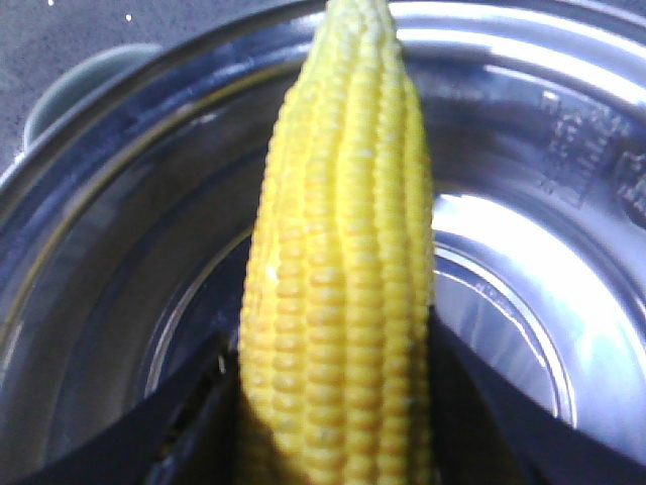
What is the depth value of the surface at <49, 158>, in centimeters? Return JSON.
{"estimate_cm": 16.1}
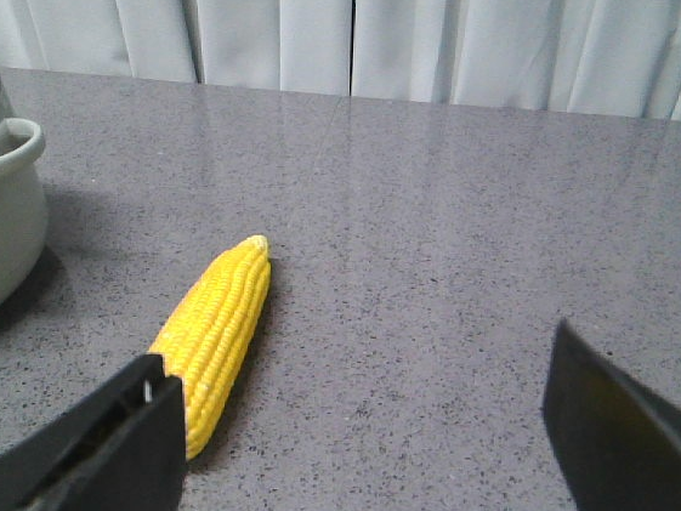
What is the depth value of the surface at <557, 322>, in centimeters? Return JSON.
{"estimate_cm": 41.6}
